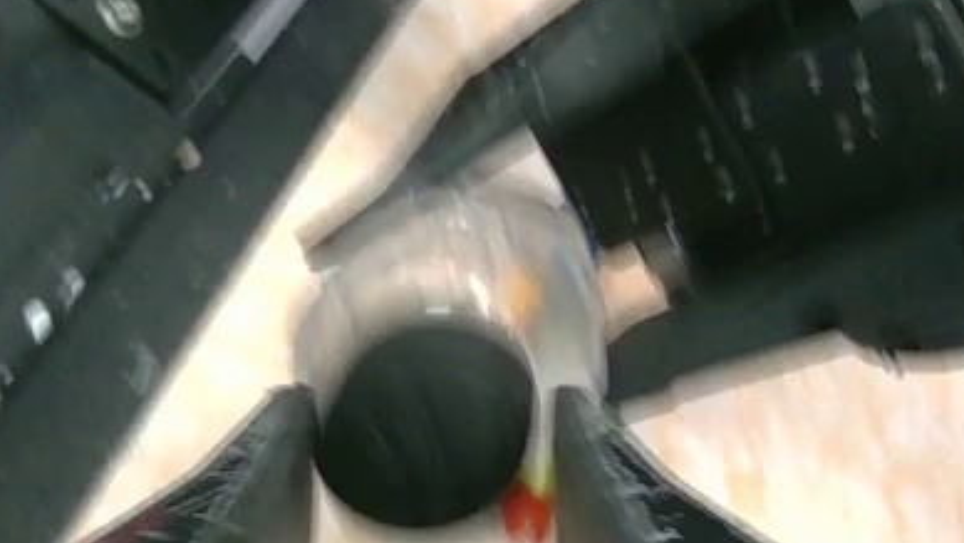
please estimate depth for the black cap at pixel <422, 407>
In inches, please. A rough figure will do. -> Somewhere near 5 in.
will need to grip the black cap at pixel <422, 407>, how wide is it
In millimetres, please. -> Around 25 mm, I'd say.
